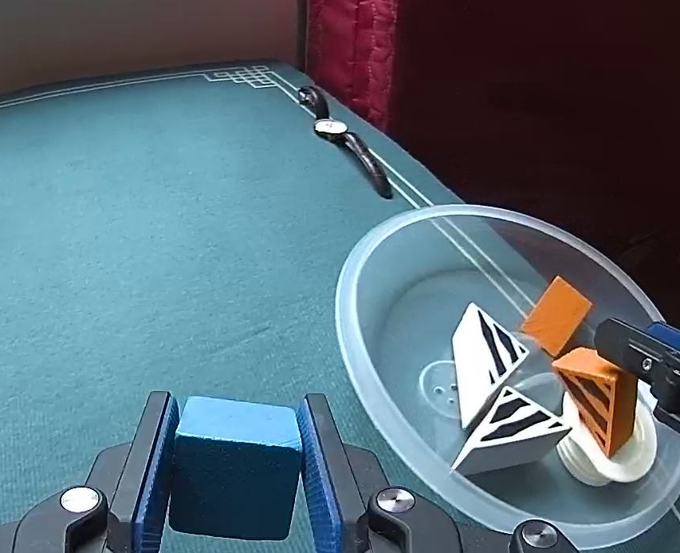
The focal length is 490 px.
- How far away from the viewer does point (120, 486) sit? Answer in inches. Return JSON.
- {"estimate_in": 3.0}
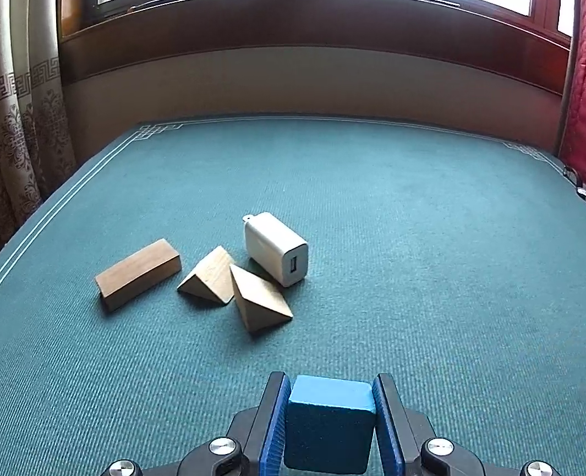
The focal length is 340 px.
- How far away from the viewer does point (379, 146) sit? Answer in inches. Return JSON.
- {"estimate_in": 16.8}
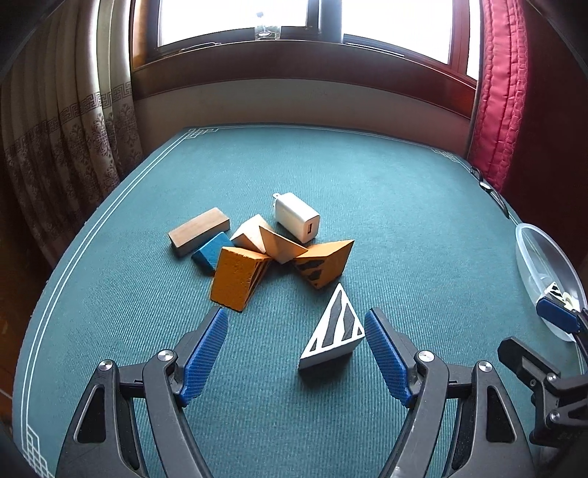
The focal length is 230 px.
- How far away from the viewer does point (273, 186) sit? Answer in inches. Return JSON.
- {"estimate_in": 11.3}
